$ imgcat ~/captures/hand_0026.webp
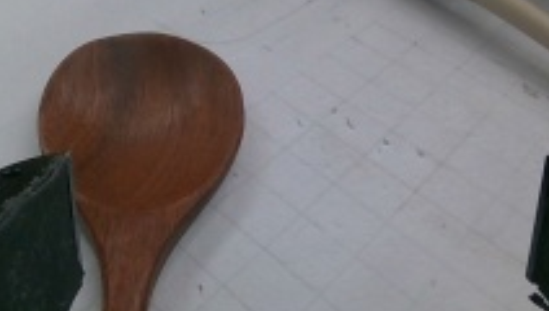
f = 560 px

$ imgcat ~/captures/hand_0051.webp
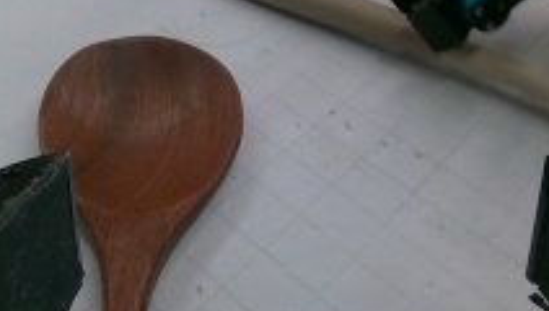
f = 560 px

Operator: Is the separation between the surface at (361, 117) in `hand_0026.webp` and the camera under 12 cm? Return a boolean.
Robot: false
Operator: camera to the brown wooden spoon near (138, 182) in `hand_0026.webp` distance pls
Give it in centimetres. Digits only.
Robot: 18.8
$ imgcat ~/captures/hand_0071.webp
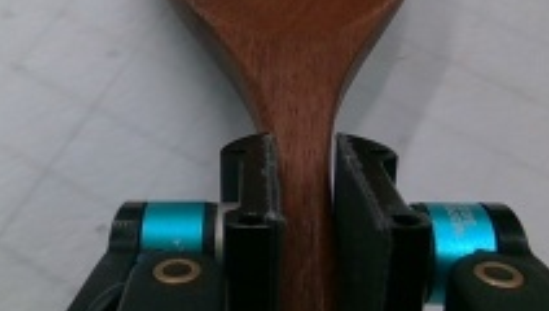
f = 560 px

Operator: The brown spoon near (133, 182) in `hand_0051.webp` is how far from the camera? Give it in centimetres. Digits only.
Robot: 19.0
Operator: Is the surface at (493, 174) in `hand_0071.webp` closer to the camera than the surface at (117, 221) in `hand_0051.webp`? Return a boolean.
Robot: true
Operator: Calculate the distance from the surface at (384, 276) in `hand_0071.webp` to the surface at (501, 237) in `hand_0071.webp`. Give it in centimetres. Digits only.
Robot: 1.7
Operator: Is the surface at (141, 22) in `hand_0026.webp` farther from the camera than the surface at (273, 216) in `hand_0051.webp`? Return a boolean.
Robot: true
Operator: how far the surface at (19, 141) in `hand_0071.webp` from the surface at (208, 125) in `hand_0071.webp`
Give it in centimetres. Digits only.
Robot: 4.5
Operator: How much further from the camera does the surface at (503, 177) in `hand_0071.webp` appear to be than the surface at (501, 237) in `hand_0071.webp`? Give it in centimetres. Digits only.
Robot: 6.6
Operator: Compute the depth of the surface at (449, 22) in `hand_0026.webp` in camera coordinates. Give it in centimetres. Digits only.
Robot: 29.0
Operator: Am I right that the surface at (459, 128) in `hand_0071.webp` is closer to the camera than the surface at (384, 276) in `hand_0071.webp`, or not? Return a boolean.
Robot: false
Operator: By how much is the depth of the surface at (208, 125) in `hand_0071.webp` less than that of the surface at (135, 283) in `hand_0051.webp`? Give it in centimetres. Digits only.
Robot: 2.2
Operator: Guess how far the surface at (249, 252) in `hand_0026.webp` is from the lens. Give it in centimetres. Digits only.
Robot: 18.5
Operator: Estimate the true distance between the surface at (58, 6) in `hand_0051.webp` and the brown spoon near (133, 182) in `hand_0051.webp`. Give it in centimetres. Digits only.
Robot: 12.2
